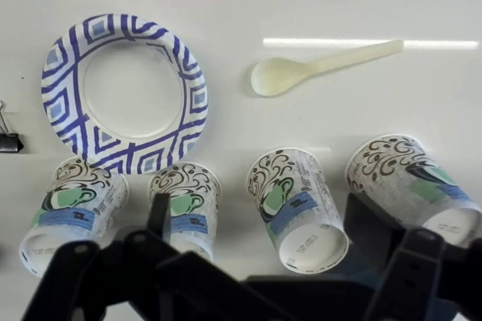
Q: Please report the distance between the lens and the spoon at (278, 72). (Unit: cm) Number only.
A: 31.3
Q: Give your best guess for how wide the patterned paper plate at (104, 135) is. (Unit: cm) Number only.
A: 14.8
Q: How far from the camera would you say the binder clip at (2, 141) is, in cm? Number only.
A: 34.4
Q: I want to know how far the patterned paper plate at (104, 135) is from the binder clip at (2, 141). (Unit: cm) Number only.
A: 10.7
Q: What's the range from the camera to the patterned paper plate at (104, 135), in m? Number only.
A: 0.342
